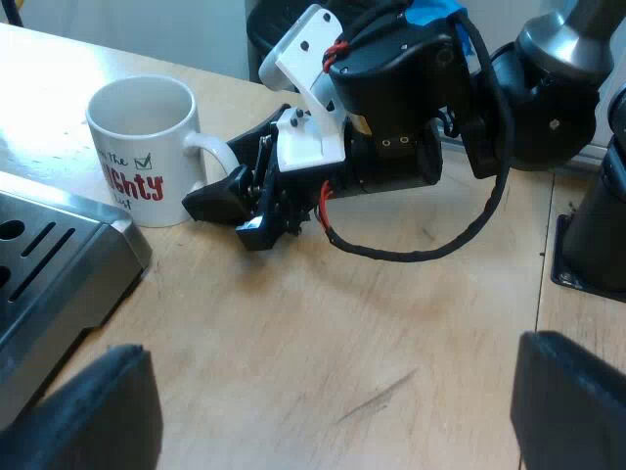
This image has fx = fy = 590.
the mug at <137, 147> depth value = 42.4 cm.
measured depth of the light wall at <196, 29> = 136.4 cm.
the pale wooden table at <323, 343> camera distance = 42.3 cm.
